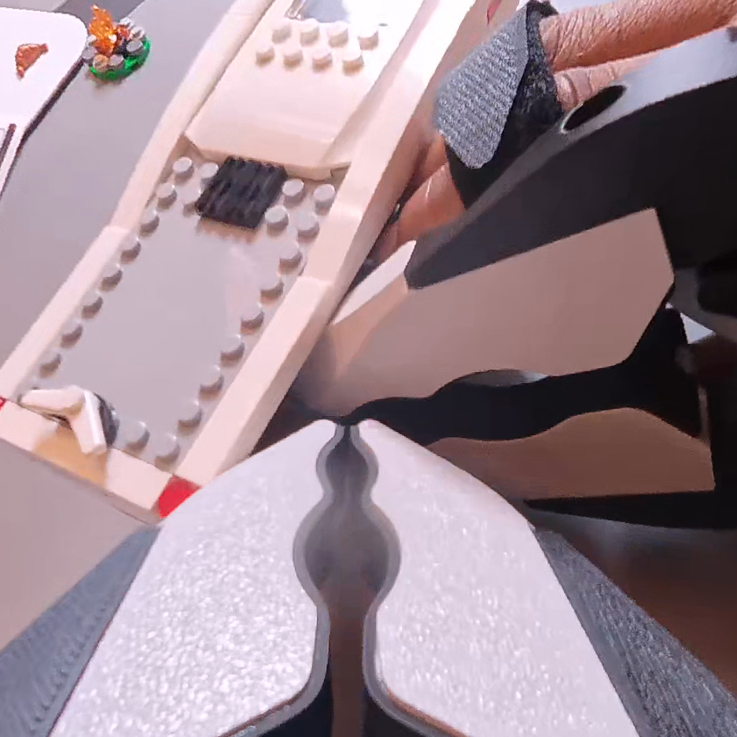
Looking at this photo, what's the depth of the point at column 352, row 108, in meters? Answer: Looks like 0.150 meters.
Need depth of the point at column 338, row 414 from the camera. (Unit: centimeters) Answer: Somewhere near 14.1 centimeters.
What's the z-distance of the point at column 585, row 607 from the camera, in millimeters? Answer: It's about 79 millimeters away.
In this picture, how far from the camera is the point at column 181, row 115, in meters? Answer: It's roughly 0.166 meters from the lens.
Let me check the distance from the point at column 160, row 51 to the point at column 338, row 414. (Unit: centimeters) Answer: I'd say 26.5 centimeters.
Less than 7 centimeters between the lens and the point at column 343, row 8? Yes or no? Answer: no
